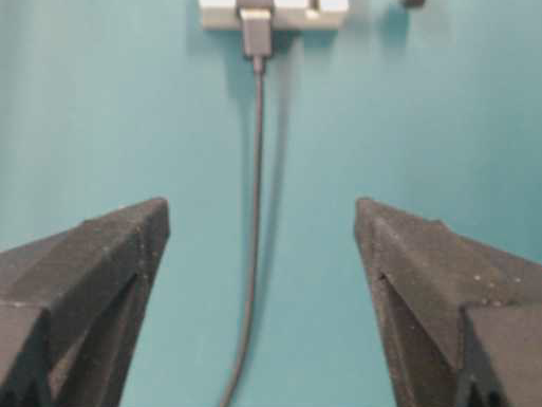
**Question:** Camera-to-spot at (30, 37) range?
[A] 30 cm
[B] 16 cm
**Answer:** [A]

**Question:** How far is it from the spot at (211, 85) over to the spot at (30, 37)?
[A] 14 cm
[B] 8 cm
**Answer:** [B]

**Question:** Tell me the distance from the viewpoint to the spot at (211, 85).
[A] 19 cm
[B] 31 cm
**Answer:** [B]

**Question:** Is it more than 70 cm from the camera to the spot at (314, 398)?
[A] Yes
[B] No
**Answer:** [B]

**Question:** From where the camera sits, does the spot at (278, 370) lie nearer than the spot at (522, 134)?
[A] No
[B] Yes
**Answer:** [B]

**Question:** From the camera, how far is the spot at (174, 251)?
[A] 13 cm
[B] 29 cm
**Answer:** [B]

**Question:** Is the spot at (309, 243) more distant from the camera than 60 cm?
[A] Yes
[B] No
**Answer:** [B]

